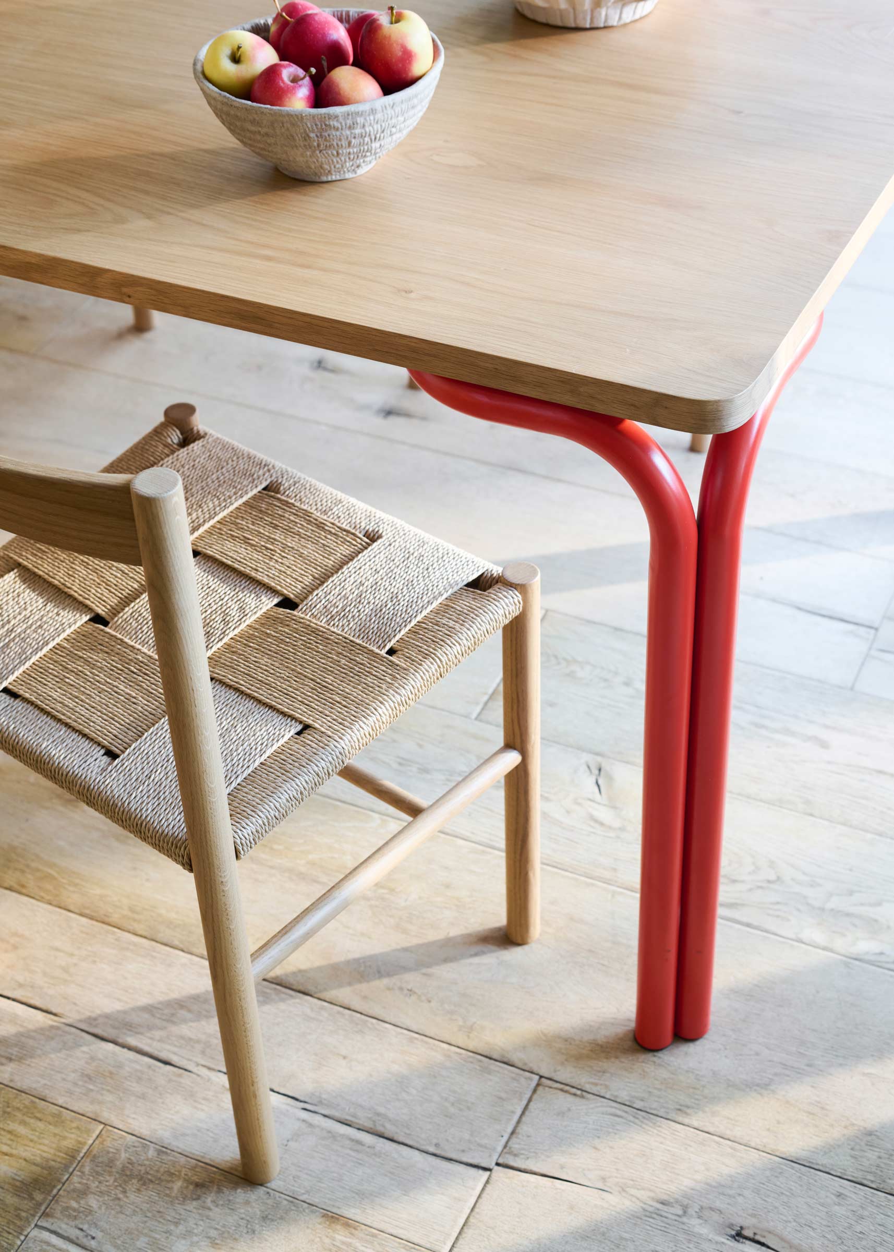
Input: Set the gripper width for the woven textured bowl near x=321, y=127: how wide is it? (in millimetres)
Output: Around 192 millimetres across.
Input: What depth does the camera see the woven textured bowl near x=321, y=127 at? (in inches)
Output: 74.3 inches, roughly.
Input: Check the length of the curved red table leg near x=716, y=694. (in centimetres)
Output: Around 69.0 centimetres, longest side.
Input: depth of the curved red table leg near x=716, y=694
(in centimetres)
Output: 189.1 centimetres or so.
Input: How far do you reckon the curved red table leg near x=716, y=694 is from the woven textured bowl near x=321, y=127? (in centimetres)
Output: Looks like 65.3 centimetres.
